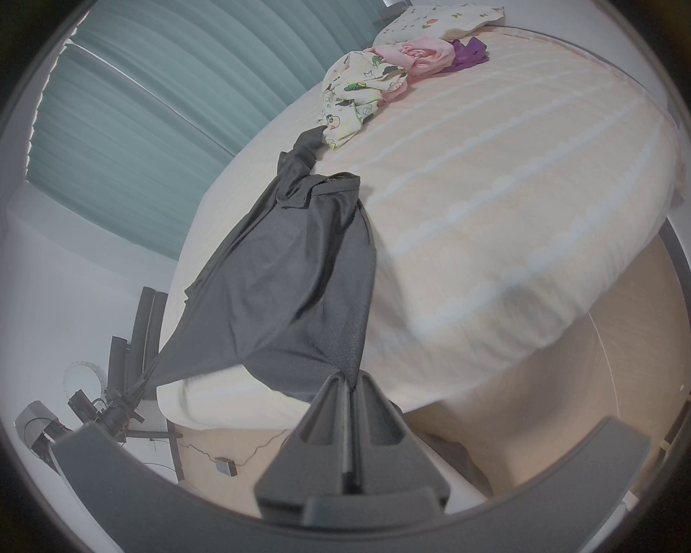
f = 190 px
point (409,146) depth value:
21.6cm
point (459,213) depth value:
15.3cm
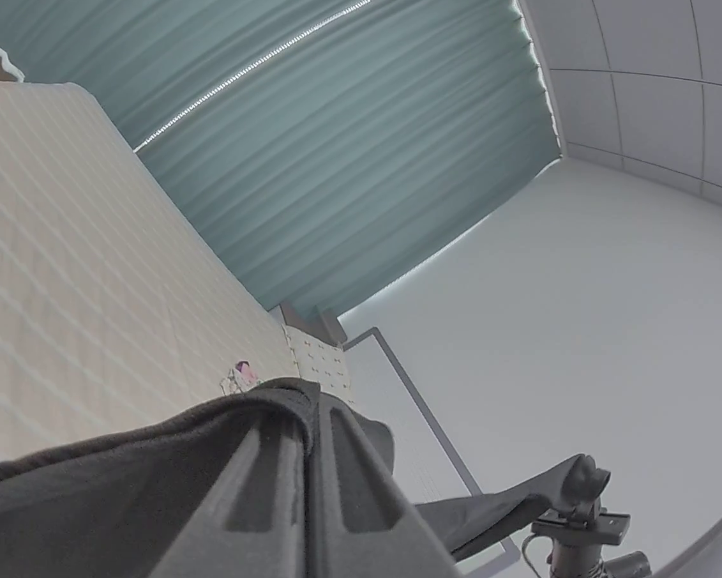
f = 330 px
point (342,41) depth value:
148.4cm
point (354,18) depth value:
143.7cm
